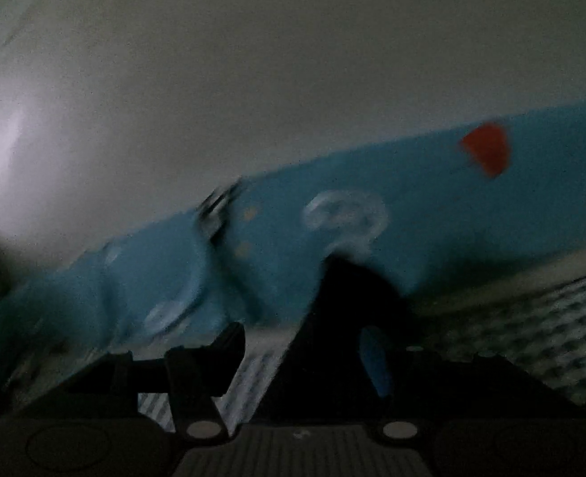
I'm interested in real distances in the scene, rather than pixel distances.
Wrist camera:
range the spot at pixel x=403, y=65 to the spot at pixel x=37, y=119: 643 mm
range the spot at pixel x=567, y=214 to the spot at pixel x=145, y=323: 592 mm
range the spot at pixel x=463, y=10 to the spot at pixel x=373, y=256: 336 mm
